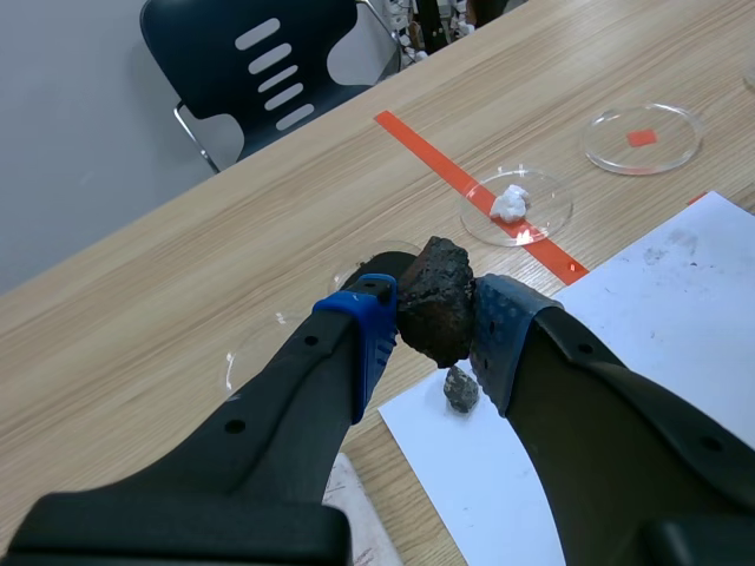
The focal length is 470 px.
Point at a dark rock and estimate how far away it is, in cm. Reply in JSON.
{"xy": [460, 388], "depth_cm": 29.0}
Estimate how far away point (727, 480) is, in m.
0.06
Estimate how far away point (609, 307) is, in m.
0.32
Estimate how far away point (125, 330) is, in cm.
43.4
